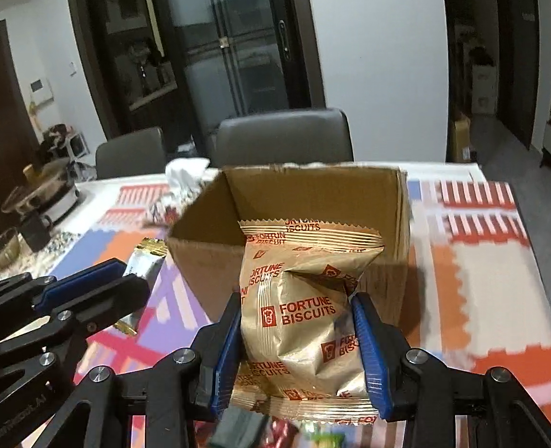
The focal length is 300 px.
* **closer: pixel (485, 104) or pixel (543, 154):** pixel (543, 154)
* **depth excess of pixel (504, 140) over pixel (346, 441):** 189 centimeters
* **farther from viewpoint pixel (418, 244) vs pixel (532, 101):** pixel (532, 101)
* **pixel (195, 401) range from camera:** 6 centimeters
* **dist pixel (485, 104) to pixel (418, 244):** 339 centimeters
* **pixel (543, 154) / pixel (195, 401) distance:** 275 centimeters
